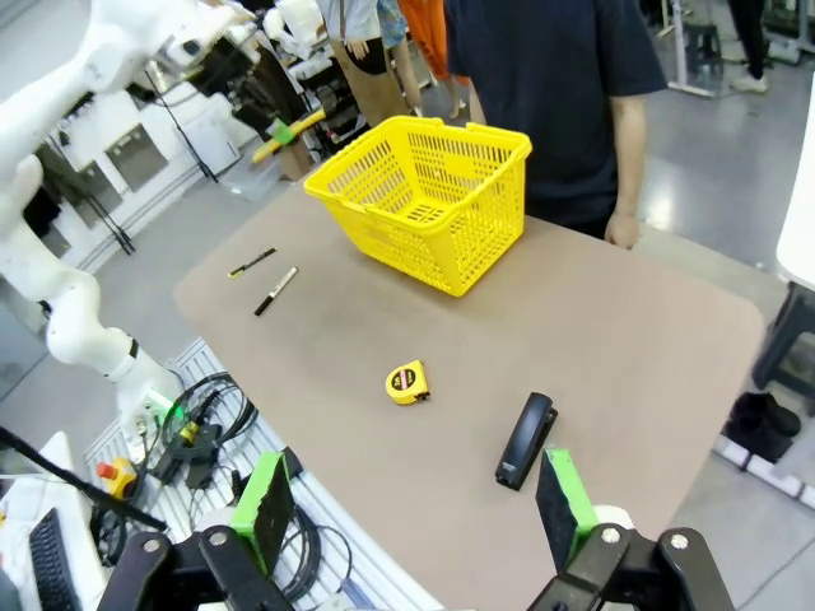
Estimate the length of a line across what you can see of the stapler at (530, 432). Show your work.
Real span ≈ 11.9 cm
Edges: (505, 486), (547, 396)
Apparent span = √((547 − 505)² + (486 − 396)²) = 99 px
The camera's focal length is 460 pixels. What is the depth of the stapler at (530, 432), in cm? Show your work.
Depth = focal length × real span / apparent span = 460 × 11.9 / 99 = 55.3 cm
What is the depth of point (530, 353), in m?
0.651
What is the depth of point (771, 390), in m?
1.247
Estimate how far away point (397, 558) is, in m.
0.518
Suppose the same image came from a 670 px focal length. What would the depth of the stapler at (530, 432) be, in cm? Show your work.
Depth = focal length × real span / apparent span = 670 × 11.9 / 99 = 80.5 cm
